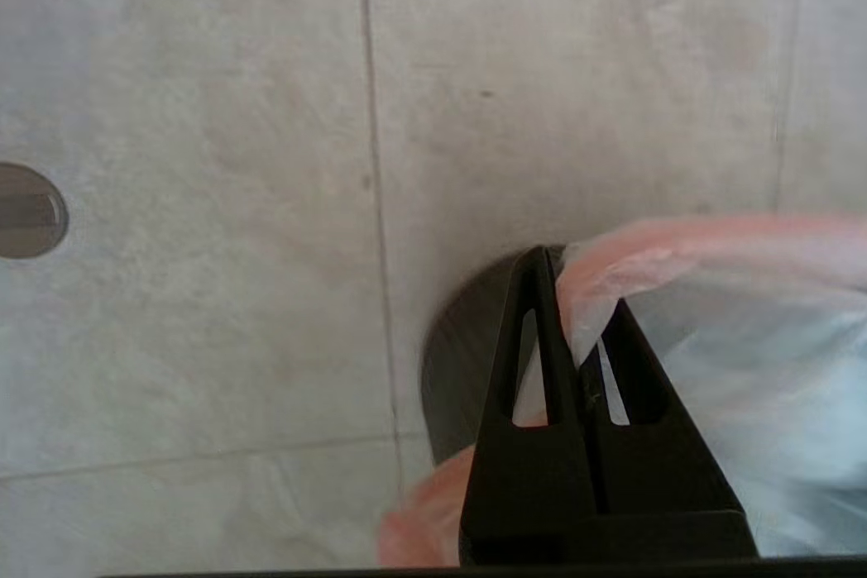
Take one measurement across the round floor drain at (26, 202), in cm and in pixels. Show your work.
True size ≈ 5.9 cm
Edges: (26, 166), (26, 259)
Size in the image = 259 - 166 = 93 px
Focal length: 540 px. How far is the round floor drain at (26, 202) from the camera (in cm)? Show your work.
Distance from the camera = focal length · true size / size in the image = 540 · 5.9 / 93 = 34.3 cm
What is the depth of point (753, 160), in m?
0.413
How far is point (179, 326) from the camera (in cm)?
37.2
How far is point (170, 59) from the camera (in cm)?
33.9
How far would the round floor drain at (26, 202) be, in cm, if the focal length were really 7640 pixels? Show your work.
Distance from the camera = focal length · true size / size in the image = 7640 · 5.9 / 93 = 484.7 cm
